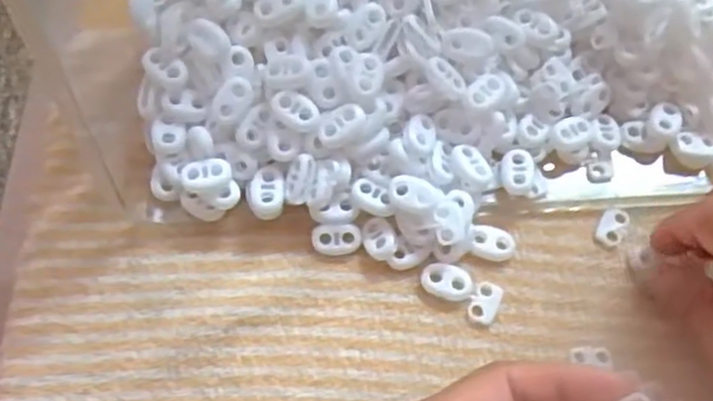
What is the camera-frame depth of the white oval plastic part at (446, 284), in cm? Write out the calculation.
Opposite edges: (421, 272), (472, 291)
True size across the view: about 2.4 cm
Size in pixels = sqrt((472 - 421)^2 + (291 - 272)^2) = 54 px
Focal length: about 740 px
Depth = focal length * true size / size in pixels = 740 * 2.4 / 54 = 32.9 cm
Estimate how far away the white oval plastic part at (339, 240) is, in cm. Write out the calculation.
Opposite edges: (311, 240), (361, 238)
True size across the view: about 2.3 cm
Size in pixels = sqrt((361 - 311)^2 + (240 - 238)^2) = 50 px
Depth = focal length * true size / size in pixels = 740 * 2.3 / 50 = 34.0 cm
